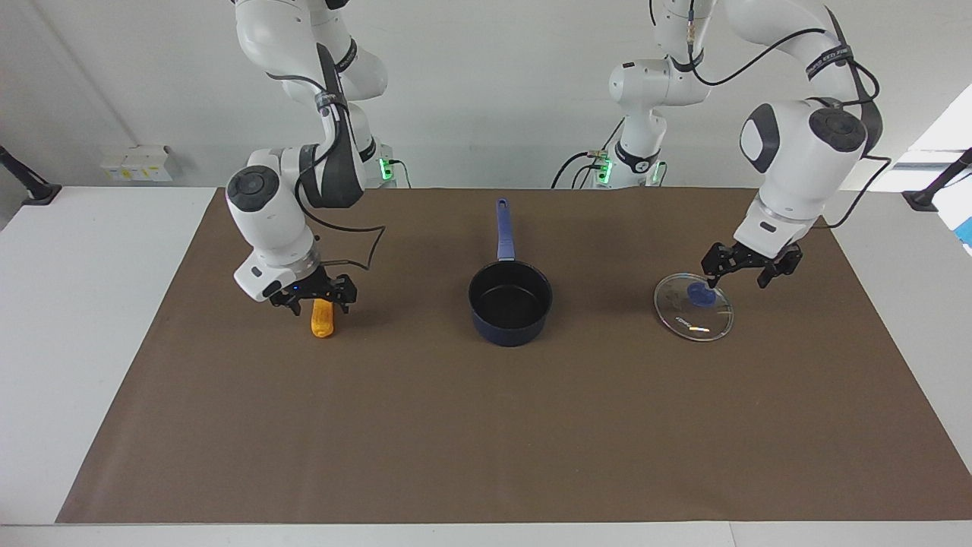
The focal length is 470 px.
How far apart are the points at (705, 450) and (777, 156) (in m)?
0.524
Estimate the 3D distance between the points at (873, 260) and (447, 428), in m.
1.085
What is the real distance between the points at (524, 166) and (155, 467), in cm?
162.9
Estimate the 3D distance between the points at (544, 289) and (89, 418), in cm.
90.8
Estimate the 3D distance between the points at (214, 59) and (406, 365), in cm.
136.9
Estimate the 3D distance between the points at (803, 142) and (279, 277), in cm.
75.8
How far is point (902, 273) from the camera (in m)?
1.106
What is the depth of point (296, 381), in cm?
91.6
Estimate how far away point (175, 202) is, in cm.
119.8
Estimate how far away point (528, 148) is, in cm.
194.0
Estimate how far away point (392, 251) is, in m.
1.115
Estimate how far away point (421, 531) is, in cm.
77.0
